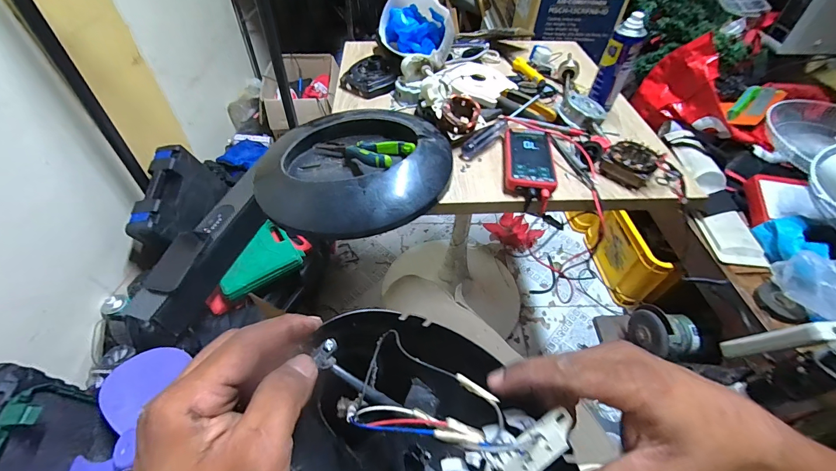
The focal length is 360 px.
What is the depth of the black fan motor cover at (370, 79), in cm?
73.5
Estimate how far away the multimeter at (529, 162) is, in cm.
57.4
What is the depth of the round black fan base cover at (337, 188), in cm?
55.5
